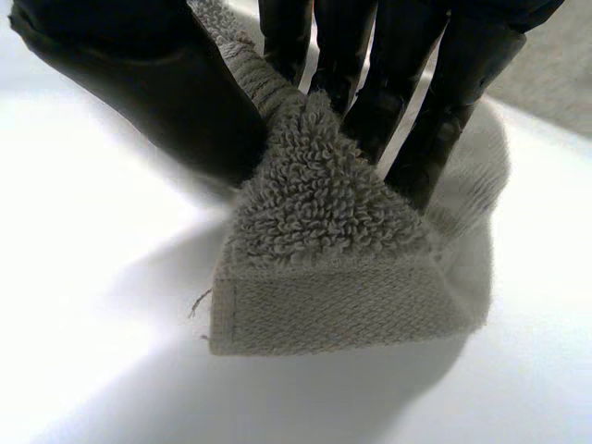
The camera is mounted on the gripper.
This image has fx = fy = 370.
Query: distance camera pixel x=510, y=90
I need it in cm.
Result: 55.3
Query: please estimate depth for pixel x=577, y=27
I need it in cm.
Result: 48.4
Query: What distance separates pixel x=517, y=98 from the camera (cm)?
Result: 55.0
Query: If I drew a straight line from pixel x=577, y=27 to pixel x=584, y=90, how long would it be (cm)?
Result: 8.3
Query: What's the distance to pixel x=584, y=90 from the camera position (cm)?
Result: 49.8
